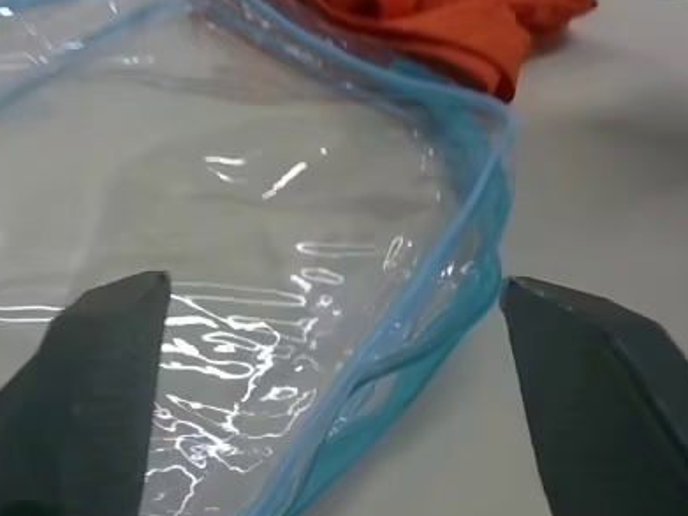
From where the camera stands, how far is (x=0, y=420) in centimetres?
6.4

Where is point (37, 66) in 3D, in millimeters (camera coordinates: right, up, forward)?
(-120, 76, 262)

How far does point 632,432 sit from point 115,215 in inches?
7.67

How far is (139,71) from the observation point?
0.915ft

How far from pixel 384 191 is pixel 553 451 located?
0.20 meters

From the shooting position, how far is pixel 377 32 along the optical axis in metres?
0.34

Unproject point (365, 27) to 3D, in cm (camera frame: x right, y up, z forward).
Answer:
(1.0, 11.2, 33.8)

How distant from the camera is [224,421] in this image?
0.19m

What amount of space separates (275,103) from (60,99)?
0.09m

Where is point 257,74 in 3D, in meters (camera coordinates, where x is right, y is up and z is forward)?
(-0.038, 0.080, 0.298)

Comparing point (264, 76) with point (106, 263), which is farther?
point (264, 76)

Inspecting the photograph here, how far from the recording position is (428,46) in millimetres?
333

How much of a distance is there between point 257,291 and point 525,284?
0.14 meters

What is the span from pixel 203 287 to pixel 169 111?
8.7 centimetres

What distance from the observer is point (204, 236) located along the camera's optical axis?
0.23 m

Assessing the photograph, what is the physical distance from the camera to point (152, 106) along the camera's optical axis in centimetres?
26.9

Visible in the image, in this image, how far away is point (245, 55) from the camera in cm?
30.5

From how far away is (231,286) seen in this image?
0.733 ft
